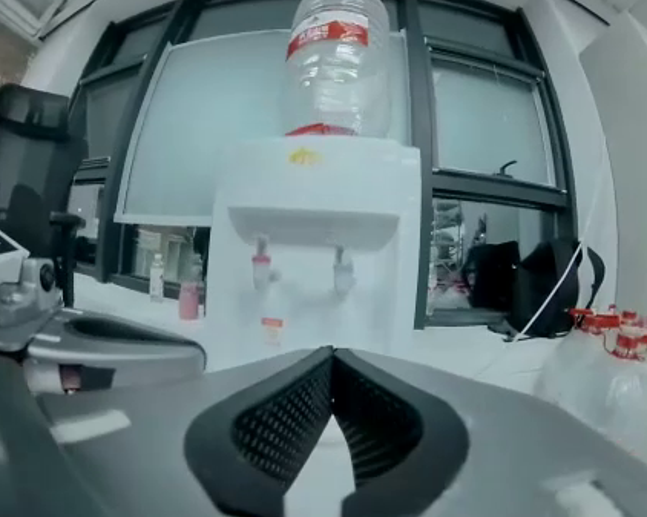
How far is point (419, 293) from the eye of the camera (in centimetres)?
91.7

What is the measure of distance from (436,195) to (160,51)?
194.2 centimetres

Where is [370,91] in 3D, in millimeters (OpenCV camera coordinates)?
(82, -298, 349)

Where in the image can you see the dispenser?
[313,252]

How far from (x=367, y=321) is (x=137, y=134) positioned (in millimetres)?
1609

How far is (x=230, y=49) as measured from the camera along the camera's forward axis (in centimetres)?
102.7

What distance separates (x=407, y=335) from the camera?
0.925 feet

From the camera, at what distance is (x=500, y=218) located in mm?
1057

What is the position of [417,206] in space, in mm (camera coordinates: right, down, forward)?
(120, -66, 276)

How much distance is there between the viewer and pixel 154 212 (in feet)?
3.611

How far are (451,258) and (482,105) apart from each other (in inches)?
33.78

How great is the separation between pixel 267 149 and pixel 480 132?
1185mm

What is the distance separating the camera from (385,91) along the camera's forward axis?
0.370 m

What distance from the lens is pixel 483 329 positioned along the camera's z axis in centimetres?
89.0

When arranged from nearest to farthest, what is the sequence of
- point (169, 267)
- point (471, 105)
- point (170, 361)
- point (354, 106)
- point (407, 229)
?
point (170, 361), point (407, 229), point (354, 106), point (471, 105), point (169, 267)

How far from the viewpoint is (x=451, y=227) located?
1.040 metres

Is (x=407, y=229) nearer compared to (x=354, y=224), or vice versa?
(x=407, y=229)

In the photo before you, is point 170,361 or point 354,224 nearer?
point 170,361
